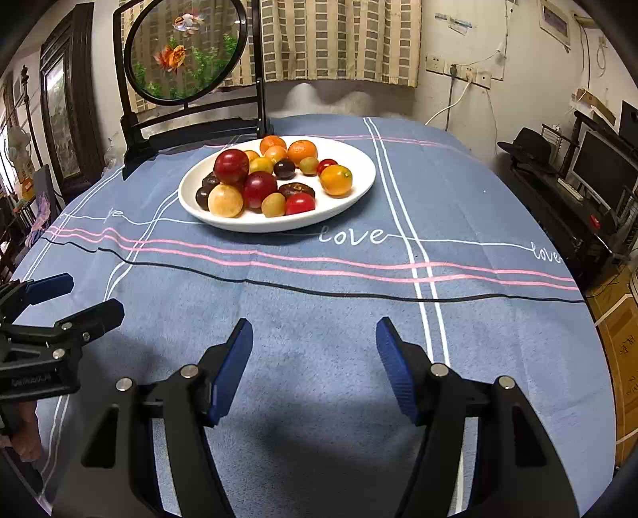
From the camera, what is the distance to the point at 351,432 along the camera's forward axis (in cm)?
11.7

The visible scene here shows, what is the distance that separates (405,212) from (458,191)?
109 mm

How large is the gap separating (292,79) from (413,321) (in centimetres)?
107.7

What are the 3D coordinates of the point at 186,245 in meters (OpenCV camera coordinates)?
(-0.140, -0.015, 0.239)

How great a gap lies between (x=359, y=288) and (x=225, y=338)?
0.109 metres

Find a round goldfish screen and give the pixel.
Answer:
[184, 52]

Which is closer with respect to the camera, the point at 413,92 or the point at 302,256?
the point at 302,256

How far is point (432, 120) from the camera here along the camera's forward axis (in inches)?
34.97

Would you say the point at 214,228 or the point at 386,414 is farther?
the point at 214,228

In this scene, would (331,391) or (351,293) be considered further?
(351,293)

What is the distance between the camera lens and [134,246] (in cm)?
24.3

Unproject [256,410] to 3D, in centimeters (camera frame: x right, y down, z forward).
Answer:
(-3.7, 9.3, 12.9)

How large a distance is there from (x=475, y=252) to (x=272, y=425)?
23.0 cm

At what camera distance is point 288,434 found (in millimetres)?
118

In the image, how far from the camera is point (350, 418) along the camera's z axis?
0.406 ft

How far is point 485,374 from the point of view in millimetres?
129

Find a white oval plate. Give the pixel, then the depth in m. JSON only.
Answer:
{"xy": [359, 175], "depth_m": 0.301}

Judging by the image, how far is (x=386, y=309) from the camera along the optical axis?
17.5 cm

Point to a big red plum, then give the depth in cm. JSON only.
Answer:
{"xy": [231, 166], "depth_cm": 23.1}

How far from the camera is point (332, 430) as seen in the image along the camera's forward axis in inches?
4.70
